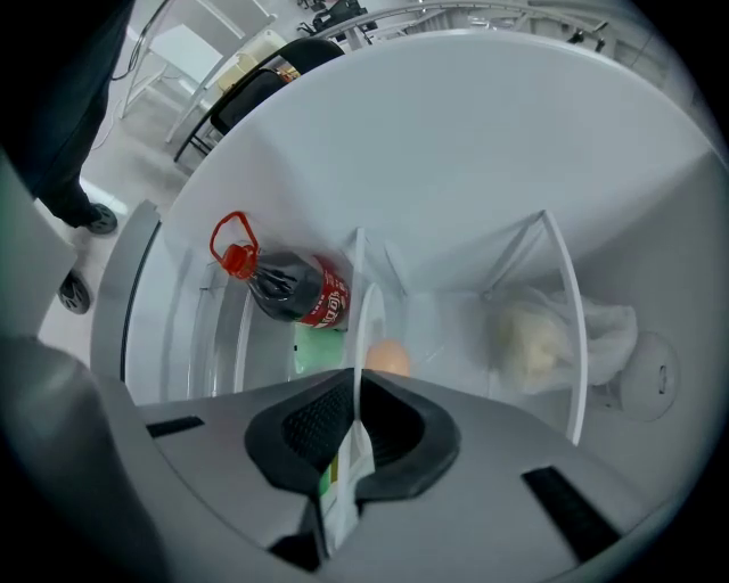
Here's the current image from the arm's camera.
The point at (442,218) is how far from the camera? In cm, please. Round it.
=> about 16 centimeters
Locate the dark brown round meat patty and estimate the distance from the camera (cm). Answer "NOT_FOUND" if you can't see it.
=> NOT_FOUND
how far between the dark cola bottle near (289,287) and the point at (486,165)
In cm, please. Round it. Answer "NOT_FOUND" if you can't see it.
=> about 23 centimeters
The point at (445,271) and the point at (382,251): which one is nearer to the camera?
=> the point at (382,251)
